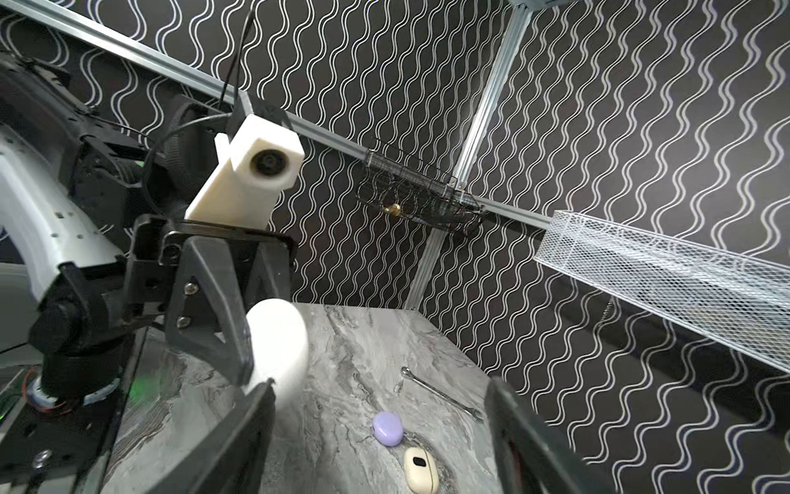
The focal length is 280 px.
fingertip advance needed to reach the beige case @ (x=421, y=476): 13.0 centimeters
fingertip advance needed to reach the lilac charging case @ (x=388, y=427): 19.1 centimeters
gripper-frame in-plane gripper move to the lilac charging case @ (x=388, y=427): right by 1.4 centimeters, down by 33.7 centimeters
gripper aim correction toward the beige case @ (x=421, y=476): right by 5.5 centimeters, down by 33.2 centimeters
